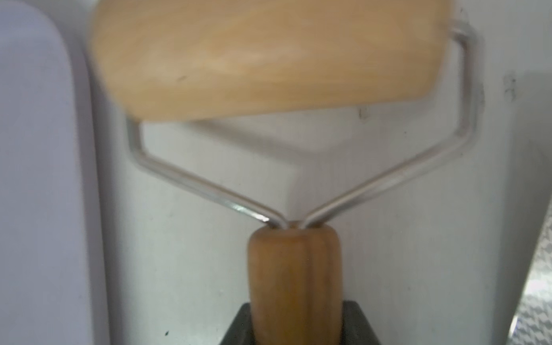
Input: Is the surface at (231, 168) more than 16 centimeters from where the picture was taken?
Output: no
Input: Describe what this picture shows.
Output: A wooden roller with a metal frame and a wooden handle is seen close up over a pale, marked surface, with a smooth pale object on the left, a shiny textured metal object on the right, and dark gripper tips at the bottom.
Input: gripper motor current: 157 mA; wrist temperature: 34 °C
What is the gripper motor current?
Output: The gripper motor current is 157 mA.
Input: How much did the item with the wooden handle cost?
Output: Can't tell from the photo
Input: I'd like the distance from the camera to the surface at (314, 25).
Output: about 7.0 centimeters
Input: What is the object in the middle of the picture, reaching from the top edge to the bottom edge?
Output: A wooden roller with a handle
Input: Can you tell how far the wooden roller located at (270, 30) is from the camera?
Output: about 7.2 centimeters
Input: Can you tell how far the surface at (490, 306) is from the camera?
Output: about 9.6 centimeters
